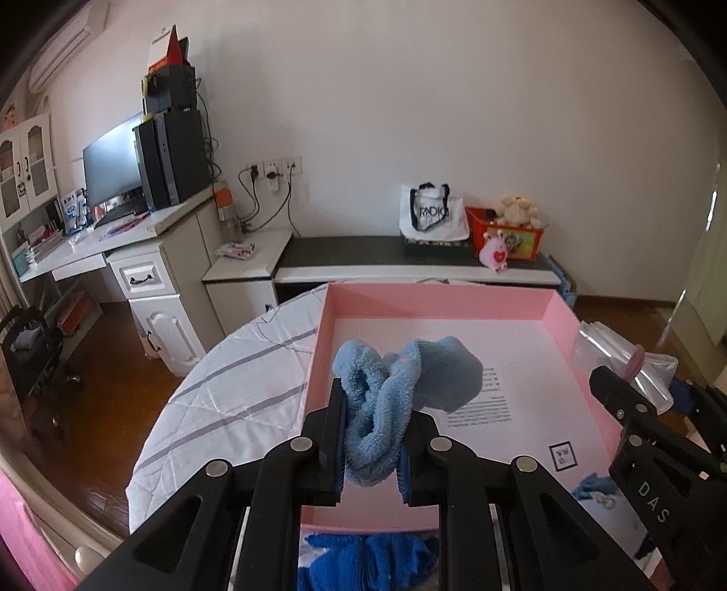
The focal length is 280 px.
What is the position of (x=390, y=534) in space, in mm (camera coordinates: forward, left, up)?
(131, -19, -131)

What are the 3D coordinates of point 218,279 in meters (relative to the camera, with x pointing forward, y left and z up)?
(0.885, 0.490, 0.135)

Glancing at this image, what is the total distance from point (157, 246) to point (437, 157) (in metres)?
1.069

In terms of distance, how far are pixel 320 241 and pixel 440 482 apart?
1166 mm

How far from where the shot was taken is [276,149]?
3.093 feet

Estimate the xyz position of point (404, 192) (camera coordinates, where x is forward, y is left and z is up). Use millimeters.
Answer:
(1056, -189, 518)

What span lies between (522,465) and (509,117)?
1.320 meters

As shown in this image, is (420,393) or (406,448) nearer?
(406,448)

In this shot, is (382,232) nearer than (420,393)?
No

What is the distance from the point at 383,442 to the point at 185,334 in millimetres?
1007

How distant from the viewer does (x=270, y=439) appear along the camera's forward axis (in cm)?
18.2

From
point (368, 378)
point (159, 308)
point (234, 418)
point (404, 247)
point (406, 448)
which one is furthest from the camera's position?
point (404, 247)

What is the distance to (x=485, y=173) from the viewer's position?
100.4 centimetres

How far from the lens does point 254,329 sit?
0.276m

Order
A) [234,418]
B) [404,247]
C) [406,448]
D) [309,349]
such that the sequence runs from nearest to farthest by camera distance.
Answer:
[406,448] → [234,418] → [309,349] → [404,247]

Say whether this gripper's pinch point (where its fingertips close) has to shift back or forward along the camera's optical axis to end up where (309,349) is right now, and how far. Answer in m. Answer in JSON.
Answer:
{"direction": "forward", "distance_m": 0.124}

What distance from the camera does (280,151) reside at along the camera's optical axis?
0.951 metres

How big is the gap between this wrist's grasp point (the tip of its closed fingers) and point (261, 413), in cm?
11.0

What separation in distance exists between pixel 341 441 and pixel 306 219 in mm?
1186

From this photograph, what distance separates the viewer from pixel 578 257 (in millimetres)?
1236

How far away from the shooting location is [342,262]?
1000mm

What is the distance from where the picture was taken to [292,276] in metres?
0.927

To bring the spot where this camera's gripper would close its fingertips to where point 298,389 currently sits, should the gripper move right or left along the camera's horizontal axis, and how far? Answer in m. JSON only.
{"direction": "left", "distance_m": 0.049}

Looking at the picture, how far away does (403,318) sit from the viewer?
11.96 inches

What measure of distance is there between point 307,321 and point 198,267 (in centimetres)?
79.1

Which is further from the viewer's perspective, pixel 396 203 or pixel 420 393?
pixel 396 203

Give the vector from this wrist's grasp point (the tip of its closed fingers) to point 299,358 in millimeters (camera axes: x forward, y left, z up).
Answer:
(115, 53, -1)
